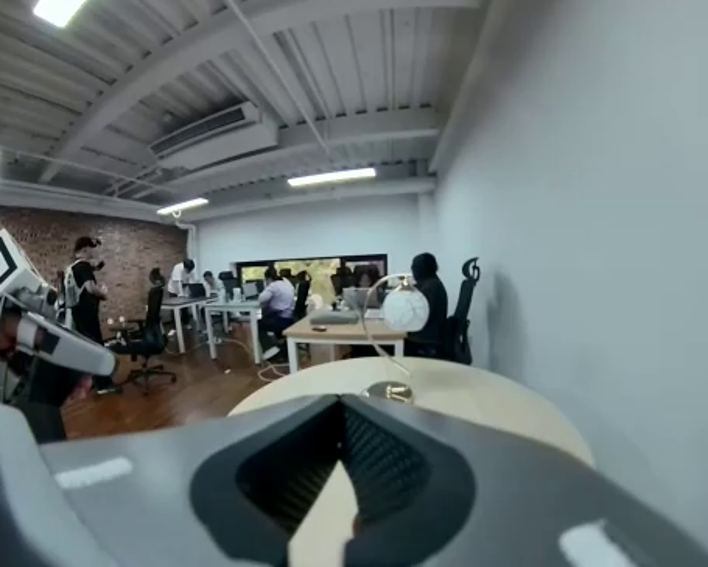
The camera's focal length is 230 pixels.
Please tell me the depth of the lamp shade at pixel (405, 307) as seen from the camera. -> About 0.61 m.
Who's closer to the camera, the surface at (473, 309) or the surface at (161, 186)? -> The surface at (473, 309).
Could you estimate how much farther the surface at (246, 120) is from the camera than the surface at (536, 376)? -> About 0.78 m.
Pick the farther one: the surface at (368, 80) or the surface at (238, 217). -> The surface at (238, 217).
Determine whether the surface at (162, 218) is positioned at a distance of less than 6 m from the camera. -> Yes.
